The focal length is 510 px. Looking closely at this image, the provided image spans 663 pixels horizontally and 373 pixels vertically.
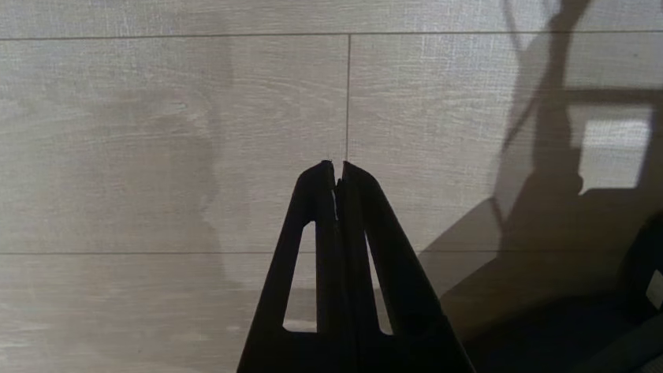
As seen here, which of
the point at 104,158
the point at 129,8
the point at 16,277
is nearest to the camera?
the point at 129,8

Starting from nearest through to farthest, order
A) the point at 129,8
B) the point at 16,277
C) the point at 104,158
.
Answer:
the point at 129,8 → the point at 104,158 → the point at 16,277

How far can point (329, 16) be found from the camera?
0.405 m

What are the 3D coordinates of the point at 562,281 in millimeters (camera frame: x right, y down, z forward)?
(220, 91, 507)

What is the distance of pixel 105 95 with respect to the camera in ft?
1.366

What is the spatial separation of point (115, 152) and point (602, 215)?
17.30 inches

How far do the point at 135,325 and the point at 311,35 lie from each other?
328mm

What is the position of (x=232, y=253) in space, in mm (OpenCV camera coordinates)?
(-93, 62, 476)

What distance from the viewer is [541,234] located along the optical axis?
488 mm

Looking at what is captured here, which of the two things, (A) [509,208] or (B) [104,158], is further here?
(A) [509,208]

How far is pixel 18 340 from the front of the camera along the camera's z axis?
1.640ft

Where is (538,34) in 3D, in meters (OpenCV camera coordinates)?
(0.162, -0.120, 0.420)

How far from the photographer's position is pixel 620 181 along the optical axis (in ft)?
1.549

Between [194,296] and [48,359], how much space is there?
17.9 centimetres

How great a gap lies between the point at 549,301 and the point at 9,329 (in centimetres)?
54.1

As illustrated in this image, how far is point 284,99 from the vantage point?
42.7 centimetres

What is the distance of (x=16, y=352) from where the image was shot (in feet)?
1.655

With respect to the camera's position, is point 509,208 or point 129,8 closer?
point 129,8

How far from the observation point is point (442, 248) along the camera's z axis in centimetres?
48.7

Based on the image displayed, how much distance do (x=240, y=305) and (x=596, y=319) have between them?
0.331 metres

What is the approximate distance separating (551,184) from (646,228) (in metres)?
0.100

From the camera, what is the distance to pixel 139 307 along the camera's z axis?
0.493m

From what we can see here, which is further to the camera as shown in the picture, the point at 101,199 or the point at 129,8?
the point at 101,199
